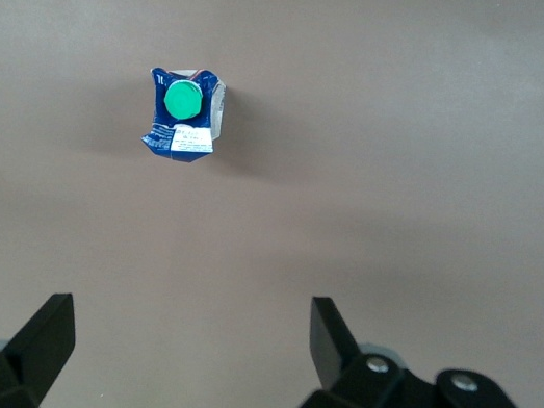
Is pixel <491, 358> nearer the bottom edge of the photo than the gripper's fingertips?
Yes.
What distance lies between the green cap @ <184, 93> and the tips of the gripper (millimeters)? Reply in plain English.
Right now, the green cap @ <184, 93> is 212 mm from the gripper tips.
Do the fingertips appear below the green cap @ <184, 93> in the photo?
Yes.
